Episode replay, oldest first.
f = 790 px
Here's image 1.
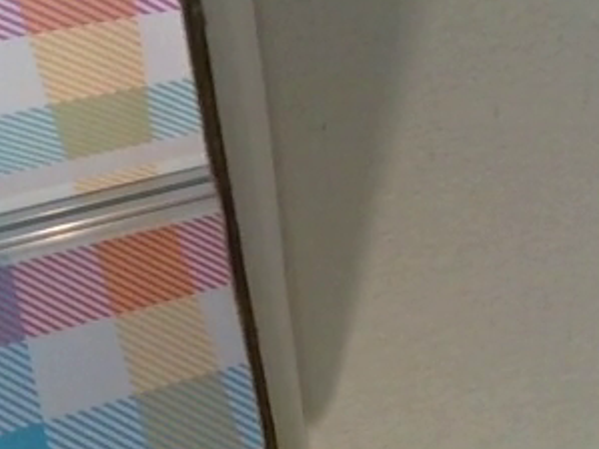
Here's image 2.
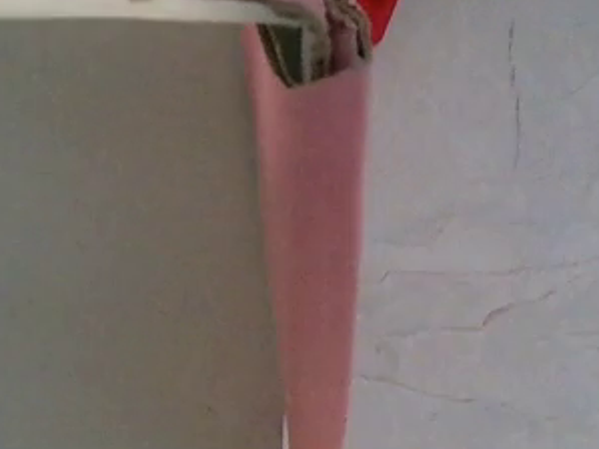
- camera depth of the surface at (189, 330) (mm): 160
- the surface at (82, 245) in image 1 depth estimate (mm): 836
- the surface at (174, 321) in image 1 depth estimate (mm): 804
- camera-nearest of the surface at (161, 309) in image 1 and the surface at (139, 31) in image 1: surface at (139, 31) in image 1
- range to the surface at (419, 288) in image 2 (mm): 221
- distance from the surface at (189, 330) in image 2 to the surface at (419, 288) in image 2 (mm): 83
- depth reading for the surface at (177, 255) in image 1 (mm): 840
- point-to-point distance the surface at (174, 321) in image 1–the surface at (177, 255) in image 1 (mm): 76
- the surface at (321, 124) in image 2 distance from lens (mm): 75
